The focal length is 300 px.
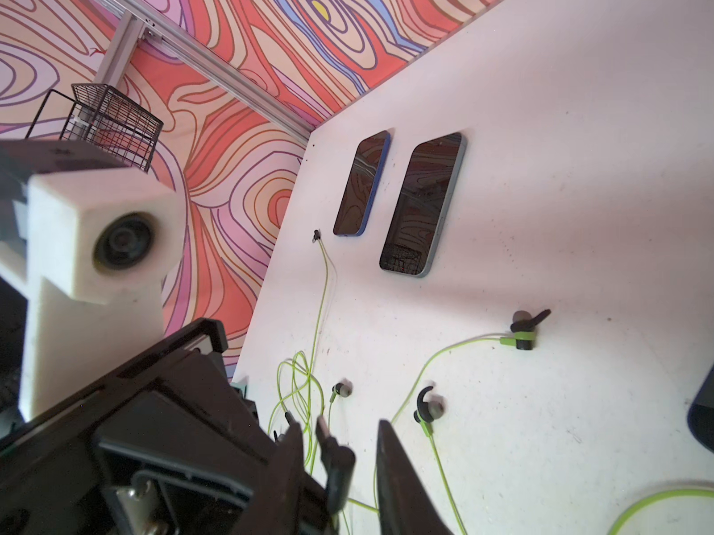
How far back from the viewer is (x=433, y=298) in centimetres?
29.2

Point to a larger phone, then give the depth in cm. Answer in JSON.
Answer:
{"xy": [424, 204], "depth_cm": 33.2}

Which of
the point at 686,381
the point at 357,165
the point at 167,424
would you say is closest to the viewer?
the point at 167,424

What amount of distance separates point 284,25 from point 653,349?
627 millimetres

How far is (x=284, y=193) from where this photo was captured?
73.2cm

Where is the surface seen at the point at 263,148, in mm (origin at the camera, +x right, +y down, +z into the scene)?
(-225, -263, 700)

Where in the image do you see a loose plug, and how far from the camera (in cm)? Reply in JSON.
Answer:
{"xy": [317, 236], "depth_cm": 51.0}

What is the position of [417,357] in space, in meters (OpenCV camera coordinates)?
(0.055, 0.079, 0.284)

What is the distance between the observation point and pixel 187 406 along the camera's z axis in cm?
11.0

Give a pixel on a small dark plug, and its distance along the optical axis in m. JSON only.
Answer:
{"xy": [335, 456], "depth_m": 0.093}

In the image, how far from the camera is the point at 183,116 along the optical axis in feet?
1.988

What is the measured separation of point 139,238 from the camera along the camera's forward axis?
0.316 ft

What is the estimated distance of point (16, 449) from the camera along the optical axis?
8.9cm

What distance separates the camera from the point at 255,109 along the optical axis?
2.254 feet

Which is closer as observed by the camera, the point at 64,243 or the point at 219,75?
the point at 64,243

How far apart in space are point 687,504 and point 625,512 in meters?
0.025

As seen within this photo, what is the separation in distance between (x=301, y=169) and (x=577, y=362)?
2.021 feet

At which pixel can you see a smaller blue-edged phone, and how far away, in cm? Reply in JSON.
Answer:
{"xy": [363, 183], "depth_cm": 44.4}

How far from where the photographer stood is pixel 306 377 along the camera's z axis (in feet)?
1.346

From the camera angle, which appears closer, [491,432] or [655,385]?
[655,385]

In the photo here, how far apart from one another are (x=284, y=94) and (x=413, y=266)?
1.833 feet
